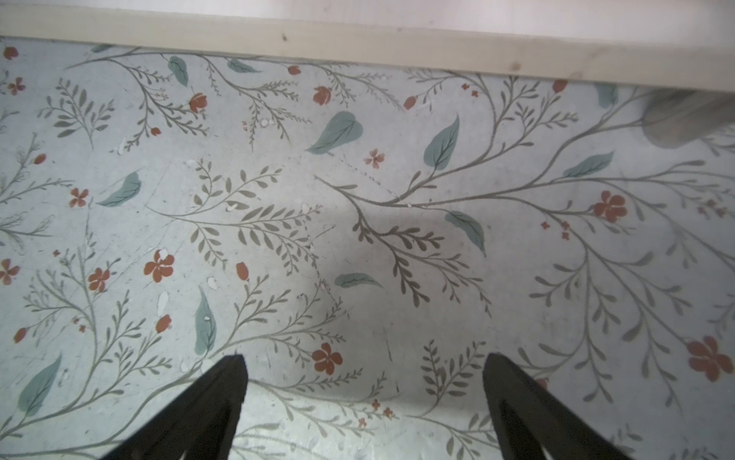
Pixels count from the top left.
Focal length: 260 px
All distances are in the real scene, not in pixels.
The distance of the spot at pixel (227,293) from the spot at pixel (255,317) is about 2 cm.
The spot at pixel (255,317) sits 14 cm from the camera.
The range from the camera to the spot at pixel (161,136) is 16 cm.
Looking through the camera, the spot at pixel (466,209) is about 14 cm away.
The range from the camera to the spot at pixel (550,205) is 14 cm.
